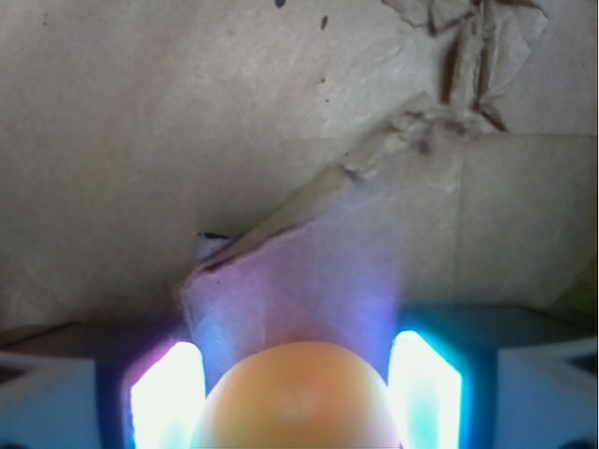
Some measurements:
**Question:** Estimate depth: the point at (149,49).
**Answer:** 5.3 cm

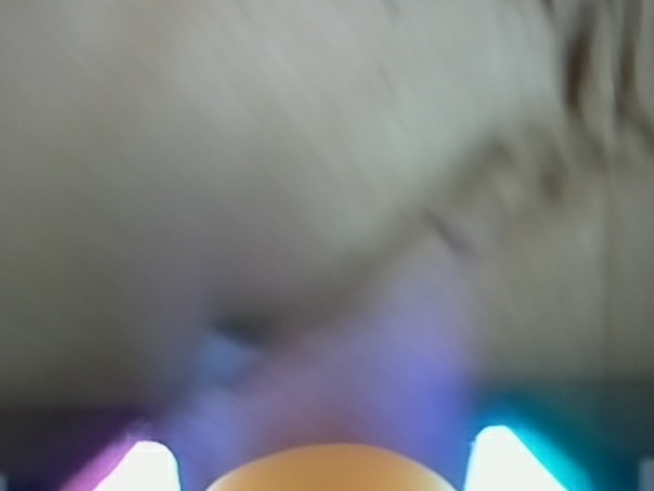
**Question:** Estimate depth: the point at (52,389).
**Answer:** 6.9 cm

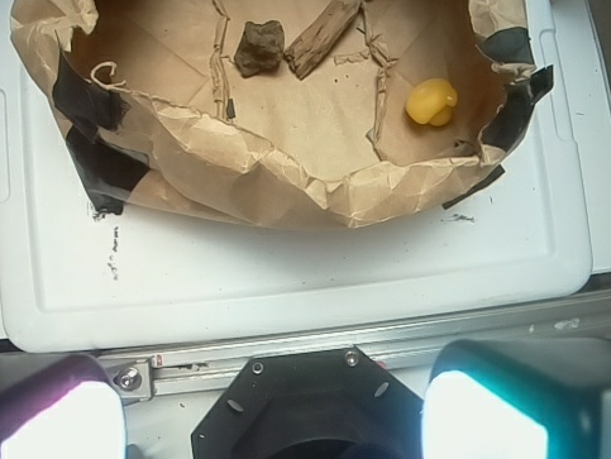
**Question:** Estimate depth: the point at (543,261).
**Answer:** 29.5 cm

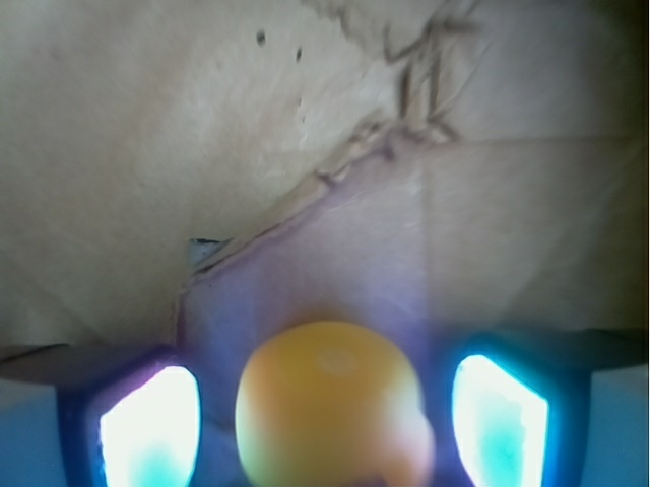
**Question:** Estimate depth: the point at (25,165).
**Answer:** 6.7 cm

